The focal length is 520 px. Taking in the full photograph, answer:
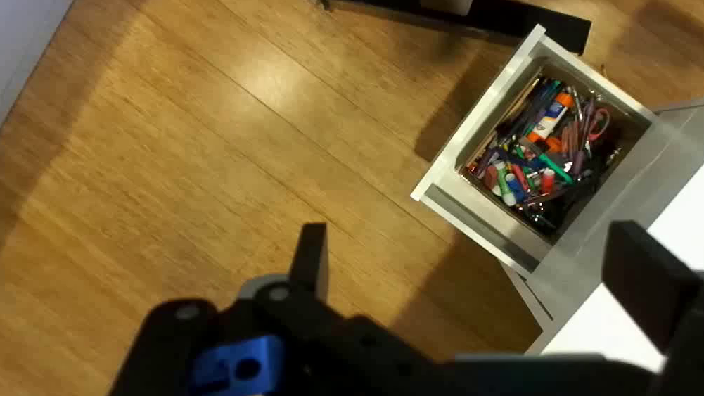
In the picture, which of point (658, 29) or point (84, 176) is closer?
point (658, 29)

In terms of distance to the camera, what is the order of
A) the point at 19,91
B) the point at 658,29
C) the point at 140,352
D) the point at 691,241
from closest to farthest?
1. the point at 140,352
2. the point at 691,241
3. the point at 658,29
4. the point at 19,91

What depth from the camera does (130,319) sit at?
1374mm

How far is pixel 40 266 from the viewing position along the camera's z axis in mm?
1392

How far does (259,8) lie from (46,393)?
1.172 metres

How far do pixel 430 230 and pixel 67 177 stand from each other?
0.940m

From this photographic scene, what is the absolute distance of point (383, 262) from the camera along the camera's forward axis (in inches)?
50.31

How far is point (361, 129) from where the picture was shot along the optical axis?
1.249 m

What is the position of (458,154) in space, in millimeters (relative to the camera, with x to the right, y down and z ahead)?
(183, -74, 872)

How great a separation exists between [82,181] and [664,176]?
1302mm

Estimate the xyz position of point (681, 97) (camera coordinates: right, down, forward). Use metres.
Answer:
(0.771, -0.235, 1.176)

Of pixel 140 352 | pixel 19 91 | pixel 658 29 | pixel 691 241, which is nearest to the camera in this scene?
pixel 140 352

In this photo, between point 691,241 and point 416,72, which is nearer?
point 691,241

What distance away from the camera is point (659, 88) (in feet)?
3.879

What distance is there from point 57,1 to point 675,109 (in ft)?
4.265

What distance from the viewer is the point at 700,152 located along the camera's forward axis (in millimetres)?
538

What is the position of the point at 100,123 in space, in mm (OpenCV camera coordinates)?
(-635, -190, 1327)

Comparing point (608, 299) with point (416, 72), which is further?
point (416, 72)

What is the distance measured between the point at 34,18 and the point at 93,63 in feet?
0.523

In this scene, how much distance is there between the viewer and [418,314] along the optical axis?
1284 mm

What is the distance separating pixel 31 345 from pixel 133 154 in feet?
1.967

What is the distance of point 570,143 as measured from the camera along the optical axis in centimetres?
83.8

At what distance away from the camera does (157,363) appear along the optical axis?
95mm
